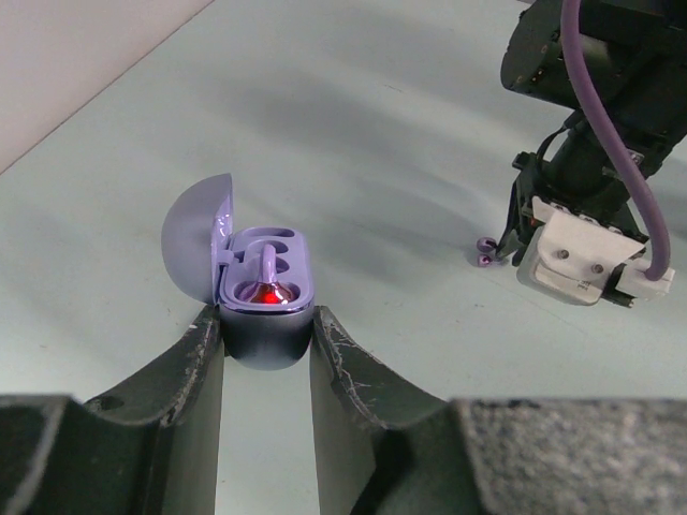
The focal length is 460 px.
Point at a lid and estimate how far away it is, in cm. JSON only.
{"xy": [195, 233], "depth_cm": 12.6}
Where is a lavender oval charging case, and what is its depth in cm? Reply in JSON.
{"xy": [212, 256], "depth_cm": 12.5}
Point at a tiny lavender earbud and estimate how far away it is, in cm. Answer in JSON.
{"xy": [265, 292], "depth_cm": 12.6}
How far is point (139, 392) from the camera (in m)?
0.074
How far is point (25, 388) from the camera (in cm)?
41.0
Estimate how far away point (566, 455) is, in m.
0.031
